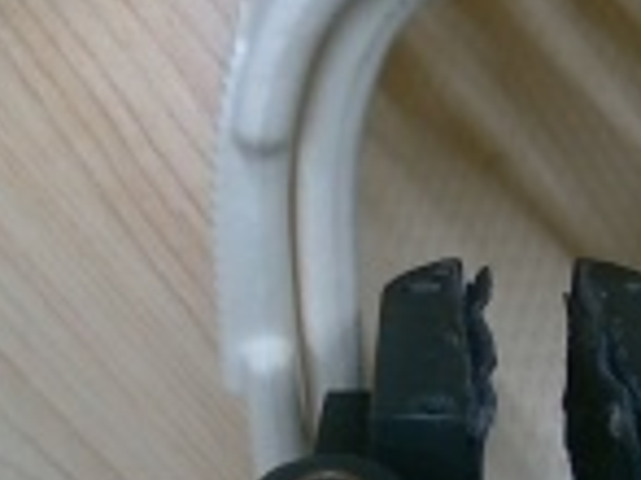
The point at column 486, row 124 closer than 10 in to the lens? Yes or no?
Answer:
Yes.
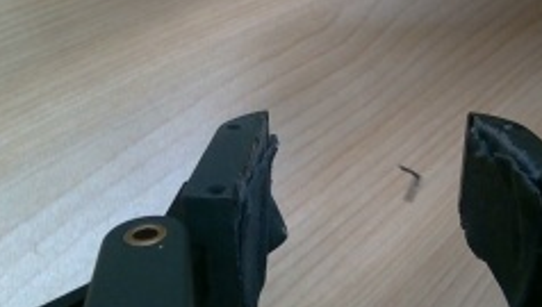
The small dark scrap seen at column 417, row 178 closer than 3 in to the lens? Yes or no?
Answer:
No.
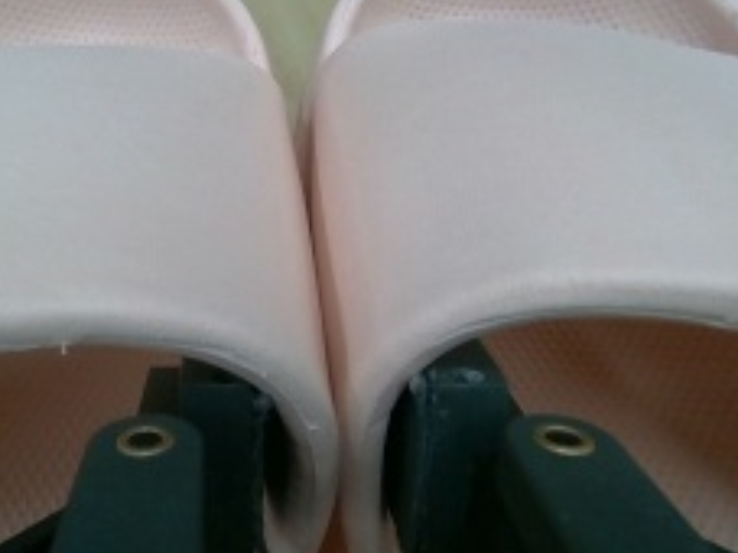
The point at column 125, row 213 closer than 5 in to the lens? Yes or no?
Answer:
Yes.
